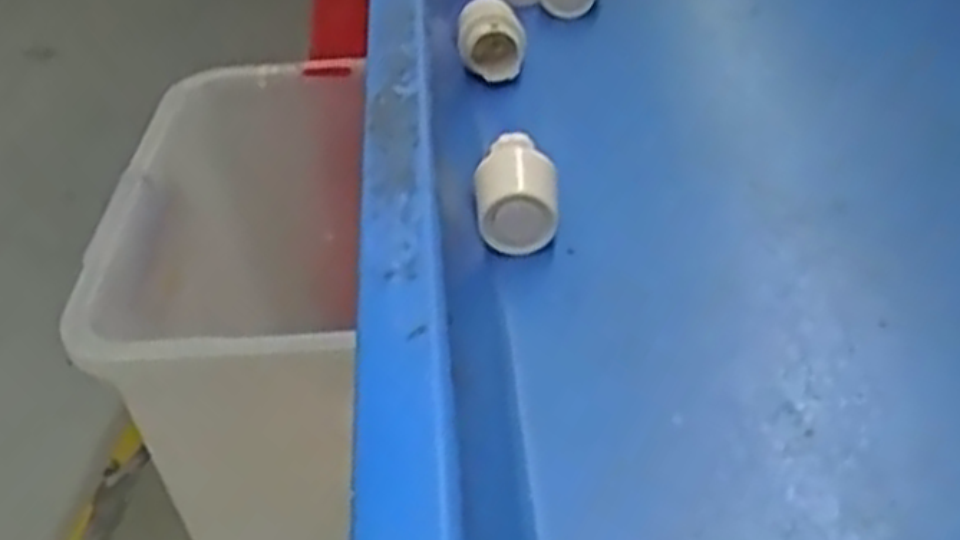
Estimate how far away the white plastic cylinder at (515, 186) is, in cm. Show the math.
Edge pixels: (515, 131), (515, 256)
Actual size ≈ 3.2 cm
Size in pixels = 256 - 131 = 125 px
Focal length ≈ 1140 px
Depth = focal length × actual size / size in pixels = 1140 × 3.2 / 125 = 29.2 cm
